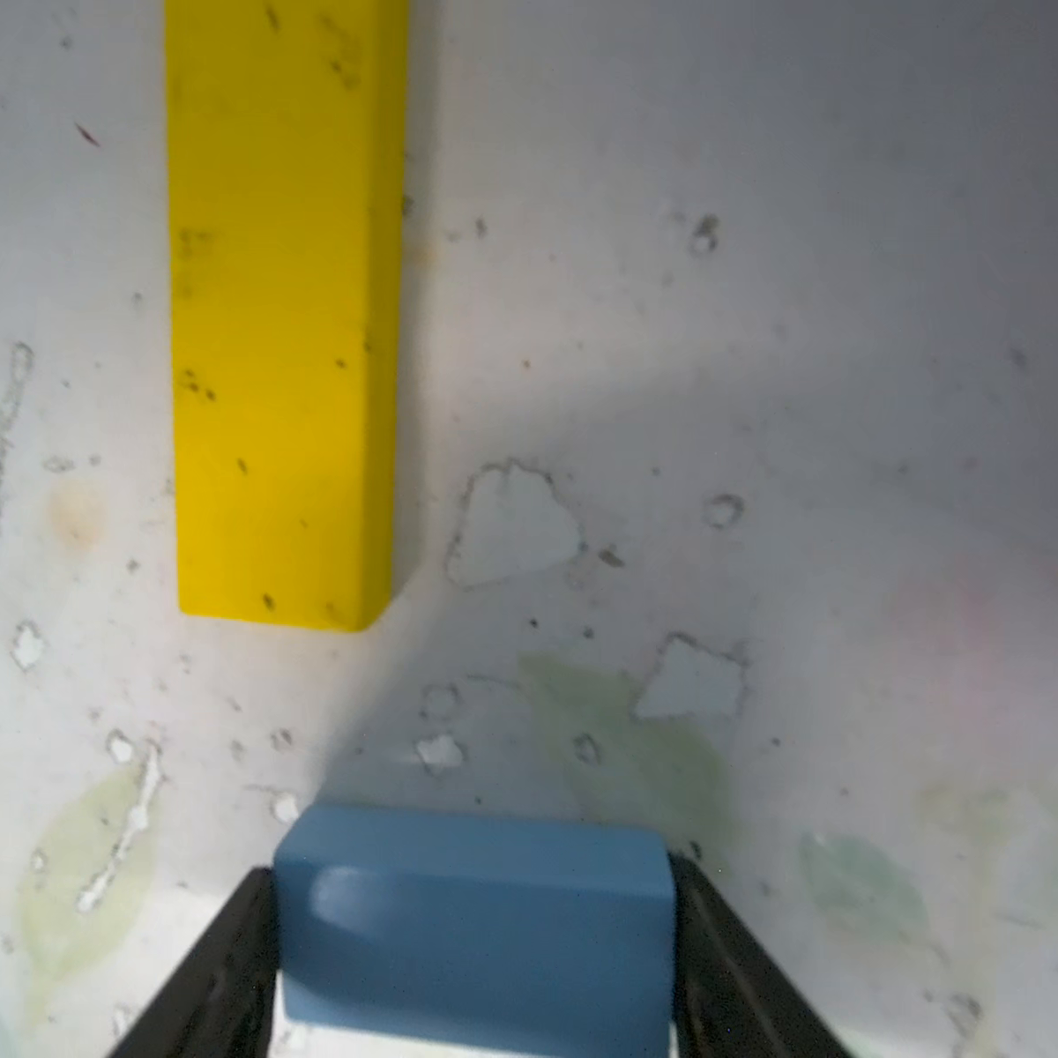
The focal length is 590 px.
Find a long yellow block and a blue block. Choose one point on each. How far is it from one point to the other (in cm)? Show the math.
Long yellow block: at (284, 75), depth ~ 7.4 cm
Blue block: at (478, 931), depth ~ 8.5 cm
Offset in the image plane ~ 10.9 cm
Depth offset = 8.5 - 7.4 = 1.1 cm
Total distance = sqrt(offset in the image plane**2 + depth offset**2) = sqrt(10.9**2 + 1.1**2) = 11.0 cm
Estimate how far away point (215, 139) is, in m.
0.077
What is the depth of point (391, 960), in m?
0.087
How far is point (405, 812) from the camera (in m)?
0.100
